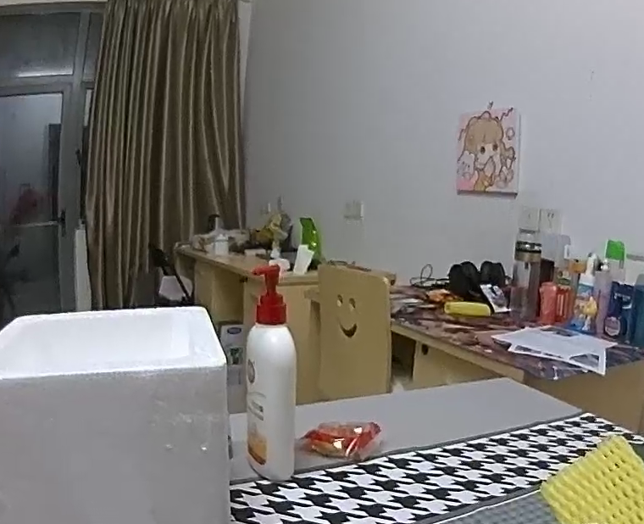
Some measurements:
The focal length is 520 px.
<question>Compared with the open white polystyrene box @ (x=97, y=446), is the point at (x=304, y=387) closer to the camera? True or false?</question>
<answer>false</answer>
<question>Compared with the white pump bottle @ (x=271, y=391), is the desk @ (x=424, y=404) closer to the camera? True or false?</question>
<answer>false</answer>
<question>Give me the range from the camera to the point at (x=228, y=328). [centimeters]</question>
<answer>about 274.3 centimeters</answer>
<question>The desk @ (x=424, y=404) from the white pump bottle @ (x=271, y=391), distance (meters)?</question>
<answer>about 0.307 meters</answer>
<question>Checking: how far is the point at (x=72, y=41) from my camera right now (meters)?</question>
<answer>about 3.514 meters</answer>
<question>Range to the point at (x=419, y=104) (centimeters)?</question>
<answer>about 211.7 centimeters</answer>
